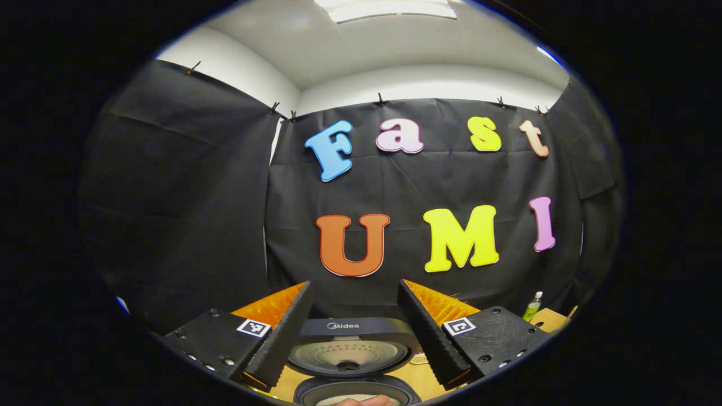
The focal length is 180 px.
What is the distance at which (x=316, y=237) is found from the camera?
739 millimetres

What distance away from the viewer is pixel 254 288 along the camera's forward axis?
0.64 meters

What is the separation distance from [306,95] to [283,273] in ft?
6.38

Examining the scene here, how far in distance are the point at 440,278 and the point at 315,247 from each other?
1.717 ft

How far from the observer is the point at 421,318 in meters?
0.09

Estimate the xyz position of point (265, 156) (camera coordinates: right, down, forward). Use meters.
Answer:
(-0.505, -0.295, 0.849)

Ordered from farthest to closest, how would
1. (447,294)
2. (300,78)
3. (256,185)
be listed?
(300,78) → (256,185) → (447,294)

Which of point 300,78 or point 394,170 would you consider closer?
point 394,170

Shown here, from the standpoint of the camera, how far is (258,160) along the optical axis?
0.81 meters

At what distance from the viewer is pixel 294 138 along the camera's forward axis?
3.080ft

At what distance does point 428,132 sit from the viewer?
2.528 feet

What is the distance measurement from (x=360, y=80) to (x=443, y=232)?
5.529 ft

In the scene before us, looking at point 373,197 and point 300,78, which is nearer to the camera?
point 373,197

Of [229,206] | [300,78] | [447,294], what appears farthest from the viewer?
[300,78]

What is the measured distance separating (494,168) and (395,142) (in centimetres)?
48.9

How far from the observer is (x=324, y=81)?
1.68 meters

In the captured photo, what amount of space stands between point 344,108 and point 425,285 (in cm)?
111.3

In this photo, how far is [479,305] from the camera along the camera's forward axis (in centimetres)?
48.0

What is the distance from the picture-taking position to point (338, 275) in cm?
66.8

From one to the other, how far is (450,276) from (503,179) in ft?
1.73

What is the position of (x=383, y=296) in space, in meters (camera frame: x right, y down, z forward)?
(0.097, 0.403, 0.603)

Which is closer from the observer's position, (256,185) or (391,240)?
(391,240)

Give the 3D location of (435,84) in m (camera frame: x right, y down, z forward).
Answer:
(0.565, -1.001, 0.944)
